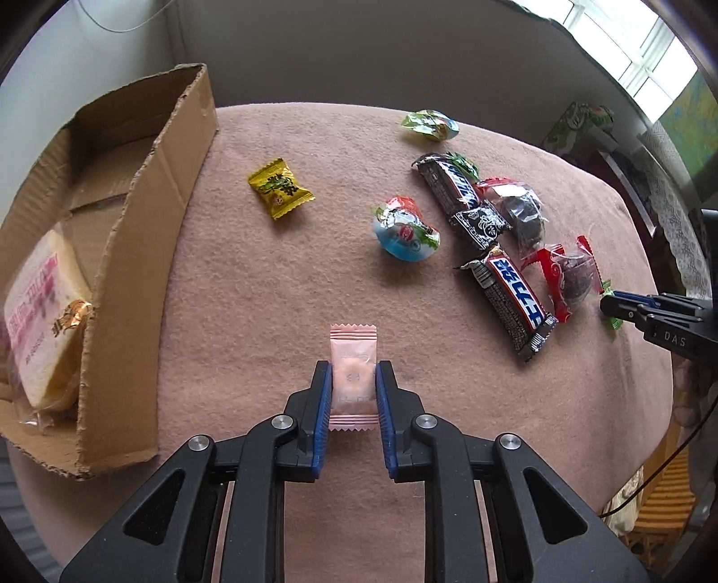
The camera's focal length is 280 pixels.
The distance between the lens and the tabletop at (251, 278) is 6 in.
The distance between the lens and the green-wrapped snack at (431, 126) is 8 in.
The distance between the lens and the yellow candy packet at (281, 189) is 6 in.
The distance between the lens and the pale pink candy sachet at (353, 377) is 5 in.
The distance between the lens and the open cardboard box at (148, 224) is 4 in.
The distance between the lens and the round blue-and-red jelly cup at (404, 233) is 6 in.
